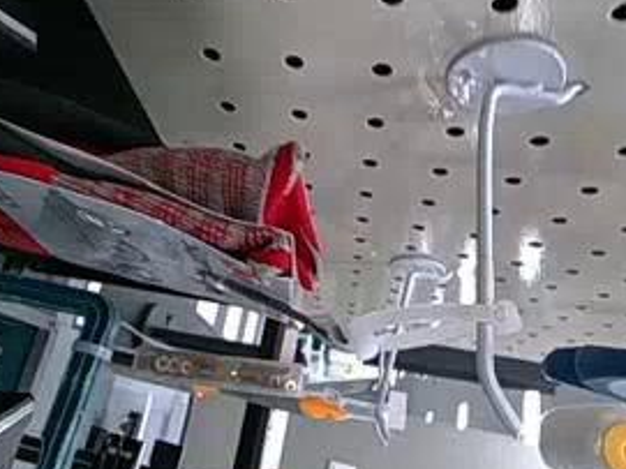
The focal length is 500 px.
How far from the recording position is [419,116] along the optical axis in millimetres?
185

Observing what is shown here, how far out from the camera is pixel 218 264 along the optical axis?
0.12m

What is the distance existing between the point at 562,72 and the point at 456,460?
8.437 ft

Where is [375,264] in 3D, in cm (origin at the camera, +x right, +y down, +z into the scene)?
(4.2, 2.0, 34.7)

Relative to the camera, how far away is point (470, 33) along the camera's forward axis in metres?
0.15

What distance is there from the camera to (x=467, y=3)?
13.7 centimetres

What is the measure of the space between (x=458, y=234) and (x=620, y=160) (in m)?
0.10

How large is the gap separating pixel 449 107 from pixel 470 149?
0.092 feet

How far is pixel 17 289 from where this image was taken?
214 mm

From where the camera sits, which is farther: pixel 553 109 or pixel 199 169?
pixel 553 109

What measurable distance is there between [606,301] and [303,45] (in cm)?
28.4

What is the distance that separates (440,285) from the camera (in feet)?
1.18

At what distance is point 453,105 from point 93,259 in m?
0.13

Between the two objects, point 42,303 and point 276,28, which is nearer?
point 276,28

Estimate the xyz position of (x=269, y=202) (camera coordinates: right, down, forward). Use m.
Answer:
(-0.010, -0.007, 0.114)

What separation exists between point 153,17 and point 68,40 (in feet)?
0.20

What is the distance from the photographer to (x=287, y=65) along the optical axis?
0.17 meters

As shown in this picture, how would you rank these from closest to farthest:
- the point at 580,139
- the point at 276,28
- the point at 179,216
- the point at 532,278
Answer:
the point at 179,216 < the point at 276,28 < the point at 580,139 < the point at 532,278

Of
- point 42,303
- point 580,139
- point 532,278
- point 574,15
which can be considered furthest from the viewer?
point 532,278

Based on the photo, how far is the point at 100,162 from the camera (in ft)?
0.37

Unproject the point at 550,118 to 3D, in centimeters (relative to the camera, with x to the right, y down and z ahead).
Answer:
(8.0, -3.9, 17.6)

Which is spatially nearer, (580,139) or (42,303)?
(580,139)

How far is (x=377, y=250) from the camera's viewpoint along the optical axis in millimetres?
324
